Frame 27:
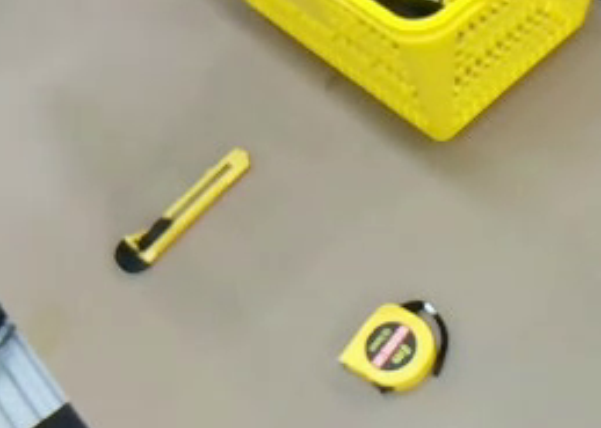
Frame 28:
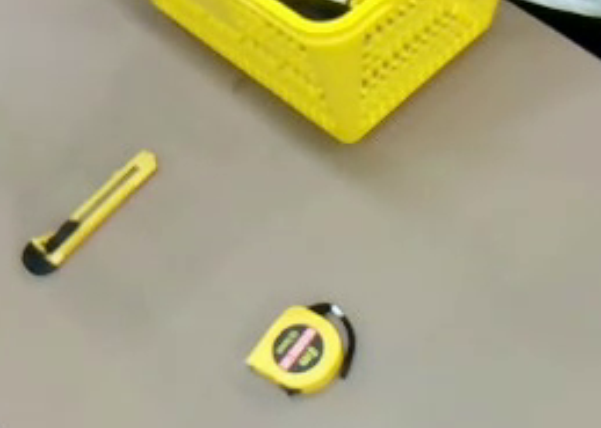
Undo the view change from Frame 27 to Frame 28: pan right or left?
Left.
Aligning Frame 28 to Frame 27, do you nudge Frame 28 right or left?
Right.
